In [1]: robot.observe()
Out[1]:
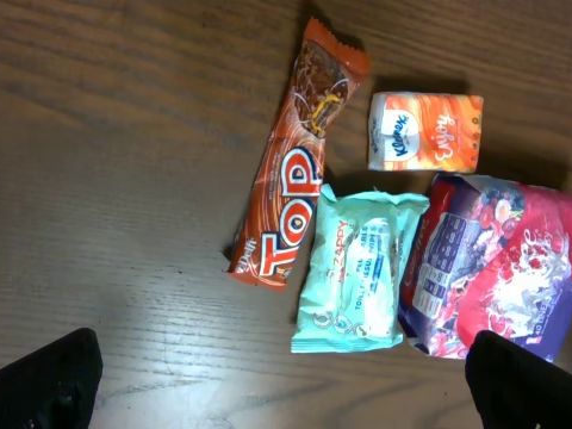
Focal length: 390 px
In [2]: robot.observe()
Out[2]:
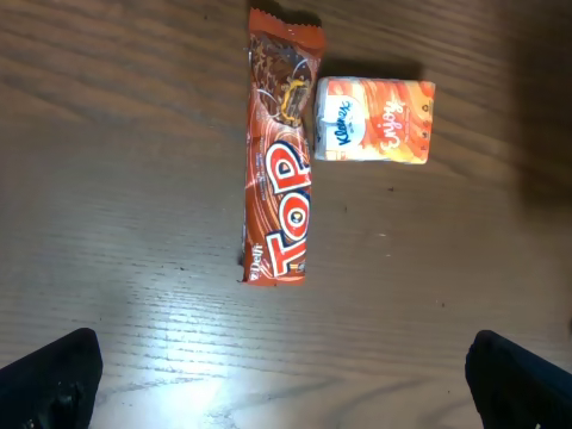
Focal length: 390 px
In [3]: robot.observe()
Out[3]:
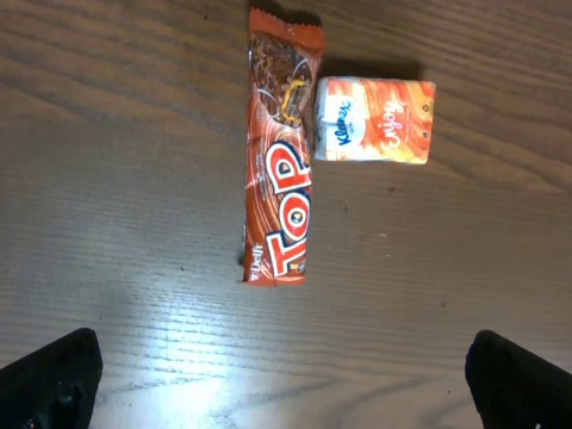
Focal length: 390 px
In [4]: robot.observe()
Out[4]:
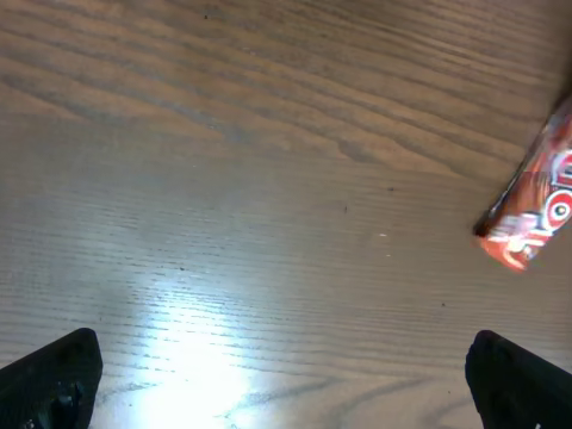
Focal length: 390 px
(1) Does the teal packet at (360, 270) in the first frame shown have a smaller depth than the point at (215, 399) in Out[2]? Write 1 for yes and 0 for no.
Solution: 1
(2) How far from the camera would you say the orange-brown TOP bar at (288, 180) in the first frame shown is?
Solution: 253 mm.
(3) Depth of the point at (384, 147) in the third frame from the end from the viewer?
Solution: 249 mm.
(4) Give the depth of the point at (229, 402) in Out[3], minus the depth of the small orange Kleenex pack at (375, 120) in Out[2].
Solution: 62 mm.
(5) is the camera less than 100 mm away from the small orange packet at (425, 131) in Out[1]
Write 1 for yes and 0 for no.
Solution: 0
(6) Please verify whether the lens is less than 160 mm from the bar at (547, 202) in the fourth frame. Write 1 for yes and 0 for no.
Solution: 0
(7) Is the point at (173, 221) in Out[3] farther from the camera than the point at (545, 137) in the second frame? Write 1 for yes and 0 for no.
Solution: 0
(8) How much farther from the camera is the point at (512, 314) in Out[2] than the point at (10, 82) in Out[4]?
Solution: 121 mm.
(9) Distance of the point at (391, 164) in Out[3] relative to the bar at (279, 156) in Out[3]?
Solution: 92 mm.
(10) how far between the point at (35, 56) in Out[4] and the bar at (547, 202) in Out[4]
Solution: 376 mm.
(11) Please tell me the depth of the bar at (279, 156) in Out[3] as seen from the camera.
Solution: 244 mm.
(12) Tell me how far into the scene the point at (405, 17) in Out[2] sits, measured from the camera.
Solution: 259 mm.
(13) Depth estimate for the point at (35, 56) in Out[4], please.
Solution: 224 mm.
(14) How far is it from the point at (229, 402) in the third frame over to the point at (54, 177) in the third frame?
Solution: 211 mm.
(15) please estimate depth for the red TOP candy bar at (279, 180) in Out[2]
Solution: 250 mm.
